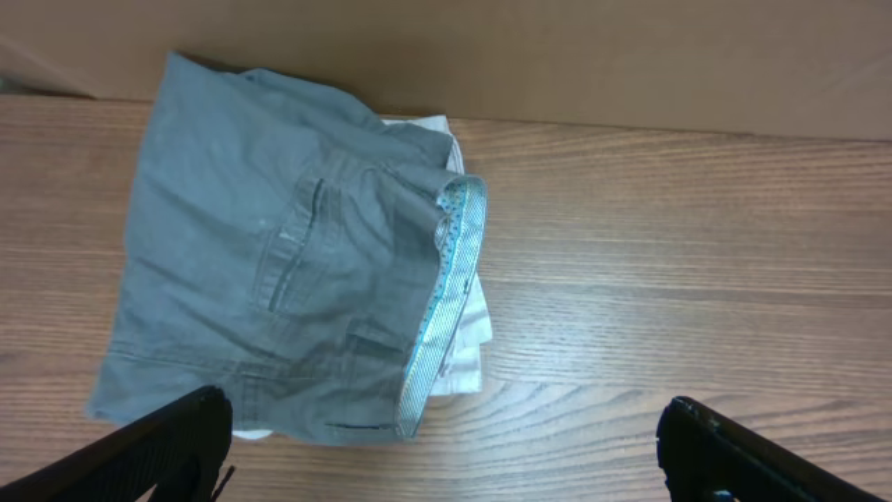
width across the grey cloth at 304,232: 261 millimeters
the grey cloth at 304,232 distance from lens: 359 millimeters
